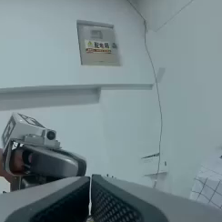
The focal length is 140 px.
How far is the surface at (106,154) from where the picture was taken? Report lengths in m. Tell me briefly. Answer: It's roughly 1.44 meters from the lens.
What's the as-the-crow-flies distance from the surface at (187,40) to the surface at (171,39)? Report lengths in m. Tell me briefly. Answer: That's roughly 0.23 meters.
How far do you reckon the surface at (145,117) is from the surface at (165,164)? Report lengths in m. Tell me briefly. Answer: About 0.61 meters, straight-line.
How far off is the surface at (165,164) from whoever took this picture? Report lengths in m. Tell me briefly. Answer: Roughly 1.55 meters.
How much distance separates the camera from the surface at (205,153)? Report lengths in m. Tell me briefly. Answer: The camera is 1.21 meters from the surface at (205,153).
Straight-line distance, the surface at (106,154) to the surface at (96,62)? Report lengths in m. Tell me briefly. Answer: They're about 1.00 meters apart.
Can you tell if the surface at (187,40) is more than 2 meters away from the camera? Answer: No
